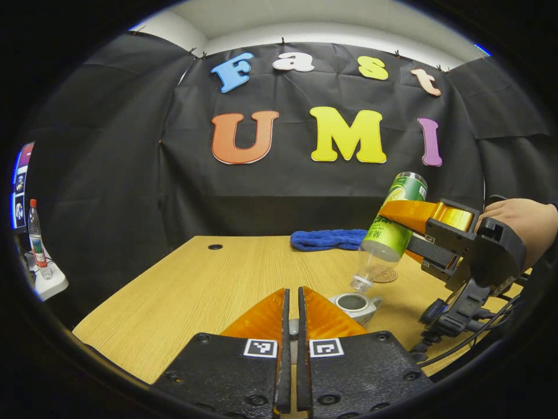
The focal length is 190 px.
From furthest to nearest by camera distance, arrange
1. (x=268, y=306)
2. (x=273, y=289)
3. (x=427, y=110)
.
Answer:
(x=427, y=110) > (x=273, y=289) > (x=268, y=306)

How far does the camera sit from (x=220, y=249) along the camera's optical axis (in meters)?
0.58

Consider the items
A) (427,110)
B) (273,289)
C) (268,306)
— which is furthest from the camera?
(427,110)

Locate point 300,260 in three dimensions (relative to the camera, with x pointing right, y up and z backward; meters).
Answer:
(0.058, -0.160, -0.495)

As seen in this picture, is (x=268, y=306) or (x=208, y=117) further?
(x=208, y=117)

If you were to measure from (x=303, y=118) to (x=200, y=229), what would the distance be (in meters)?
0.71

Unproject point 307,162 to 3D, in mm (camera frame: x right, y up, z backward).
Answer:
(111, 217, -720)

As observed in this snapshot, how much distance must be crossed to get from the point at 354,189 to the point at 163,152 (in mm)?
869

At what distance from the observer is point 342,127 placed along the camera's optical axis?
69.8cm

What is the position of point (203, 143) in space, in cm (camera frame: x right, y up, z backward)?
(-34.2, 33.2, -73.3)

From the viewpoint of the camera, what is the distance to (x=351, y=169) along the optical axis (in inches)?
27.75

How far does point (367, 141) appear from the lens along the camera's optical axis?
0.69 metres

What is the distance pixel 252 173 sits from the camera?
2.402 feet

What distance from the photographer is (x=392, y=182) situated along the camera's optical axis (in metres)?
0.69

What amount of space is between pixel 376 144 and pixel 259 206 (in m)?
0.59

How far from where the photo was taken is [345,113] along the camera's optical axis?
2.267 ft

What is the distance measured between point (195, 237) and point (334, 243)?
0.56 metres

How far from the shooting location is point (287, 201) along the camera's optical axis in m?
0.73

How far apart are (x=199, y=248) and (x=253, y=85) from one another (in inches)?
34.33

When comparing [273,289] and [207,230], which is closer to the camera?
[273,289]

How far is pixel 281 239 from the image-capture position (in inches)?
27.65

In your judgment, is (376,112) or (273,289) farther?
(376,112)

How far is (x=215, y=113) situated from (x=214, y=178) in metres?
0.37
